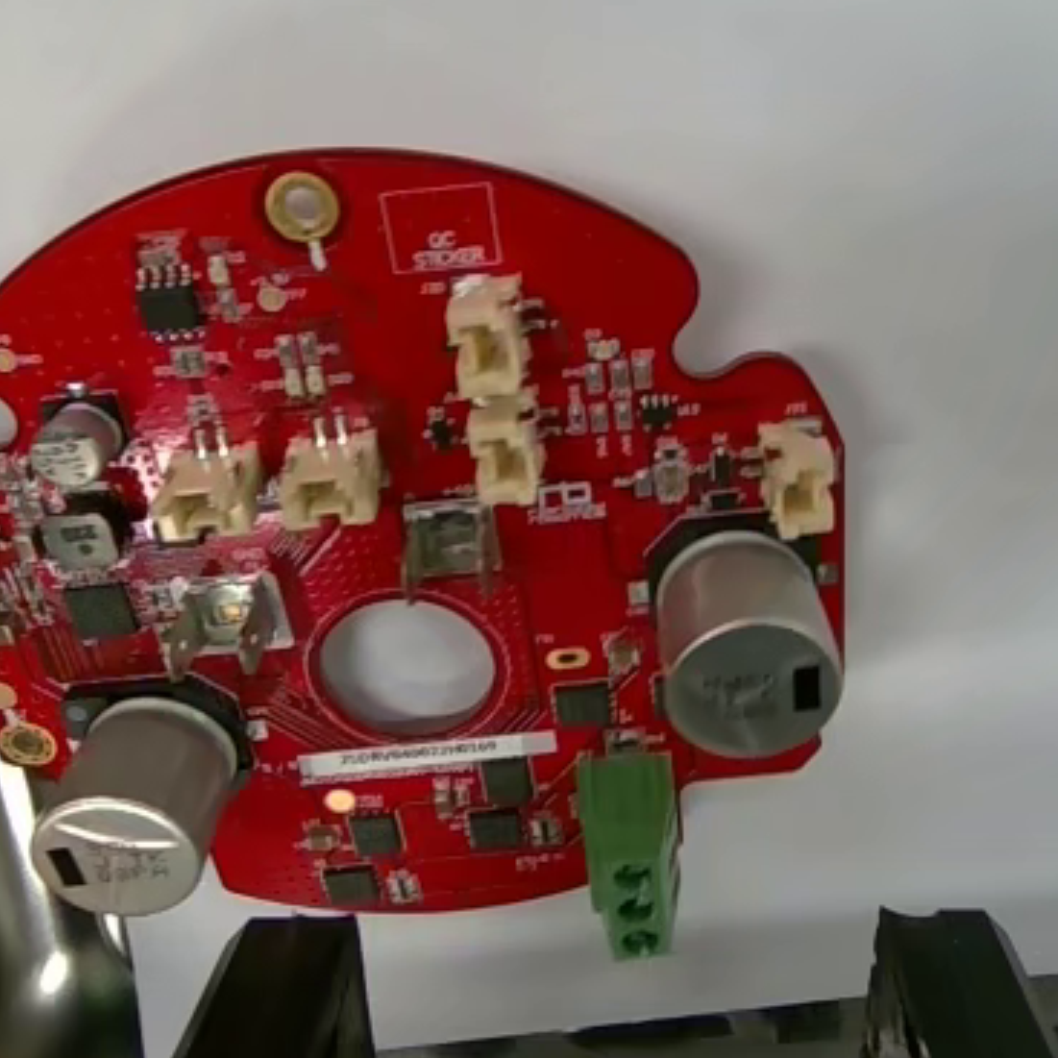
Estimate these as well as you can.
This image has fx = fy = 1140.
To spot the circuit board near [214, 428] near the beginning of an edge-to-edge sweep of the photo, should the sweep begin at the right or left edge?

left

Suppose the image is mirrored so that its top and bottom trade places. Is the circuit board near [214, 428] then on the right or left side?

left

